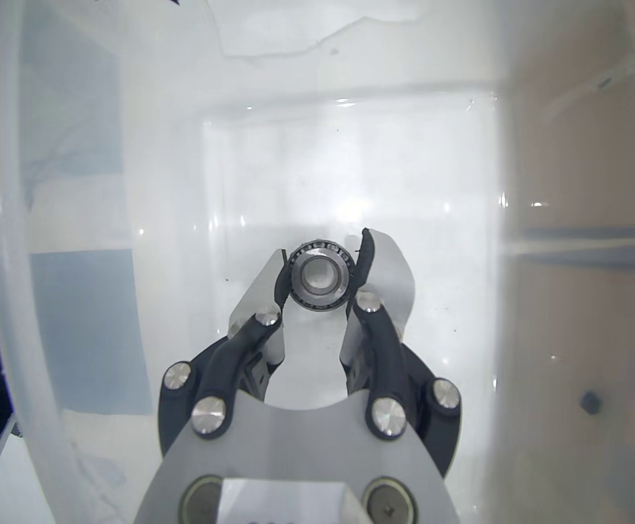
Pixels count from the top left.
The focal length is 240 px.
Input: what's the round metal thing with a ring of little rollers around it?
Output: a roller bearing
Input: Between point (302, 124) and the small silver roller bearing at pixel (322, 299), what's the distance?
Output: 97 millimeters.
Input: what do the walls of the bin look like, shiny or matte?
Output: they look smooth and shiny, with small bright glints of light on them.
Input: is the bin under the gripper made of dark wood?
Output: no, the bin is a pale, translucent plastic-looking one.
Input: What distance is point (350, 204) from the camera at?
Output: 133 millimeters.
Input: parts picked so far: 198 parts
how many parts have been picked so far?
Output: 198 parts have been picked so far.
